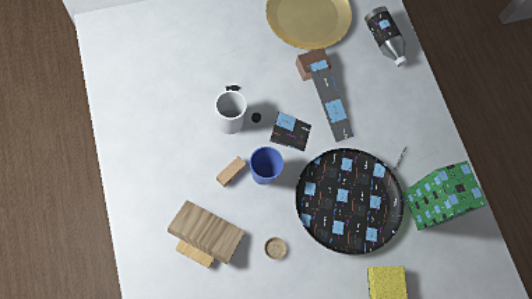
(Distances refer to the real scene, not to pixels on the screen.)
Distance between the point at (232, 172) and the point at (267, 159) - 3.5 in
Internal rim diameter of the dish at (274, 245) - 1.9 in
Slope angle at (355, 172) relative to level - 0 deg
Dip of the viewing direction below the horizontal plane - 71 deg
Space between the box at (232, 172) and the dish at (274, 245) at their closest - 6.3 in
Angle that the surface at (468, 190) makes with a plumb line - 90 deg
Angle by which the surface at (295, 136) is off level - 16 deg
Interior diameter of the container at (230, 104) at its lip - 2.6 in
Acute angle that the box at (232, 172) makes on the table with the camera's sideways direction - 46 deg
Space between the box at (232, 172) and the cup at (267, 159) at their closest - 0.6 in
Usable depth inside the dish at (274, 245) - 0.3 in
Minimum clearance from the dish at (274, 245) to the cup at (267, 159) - 4.9 in
